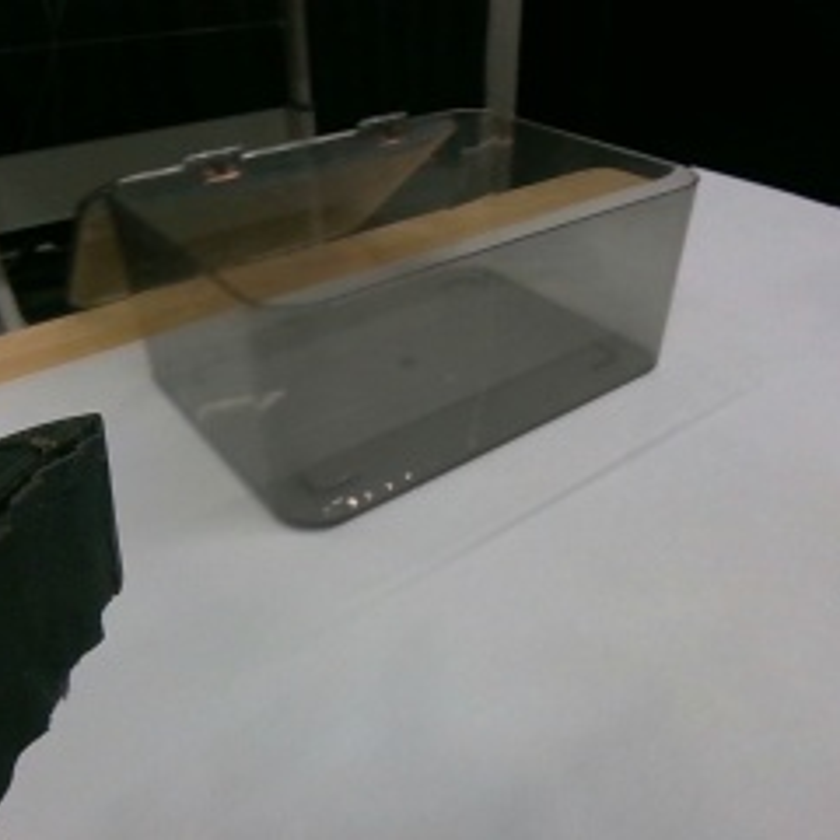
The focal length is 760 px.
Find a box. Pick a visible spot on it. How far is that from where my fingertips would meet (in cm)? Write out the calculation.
Where the fingertips would meet: pixel (481, 471), depth ≈ 11.4 cm
Box: pixel (393, 285), depth ≈ 25.8 cm
Forward = object depth − fingertip depth = 25.8 − 11.4 = 14.4 cm
Right of the fingertips ≈ -1.7 cm
Down from the fingertips ≈ -5.4 cm
Total distance = √(forward² + right² + down²) = √(14.4² + (-1.7)² + (-5.4)²) = 15.5 cm
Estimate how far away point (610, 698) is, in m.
0.239
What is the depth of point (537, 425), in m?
0.354
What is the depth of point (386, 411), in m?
0.288
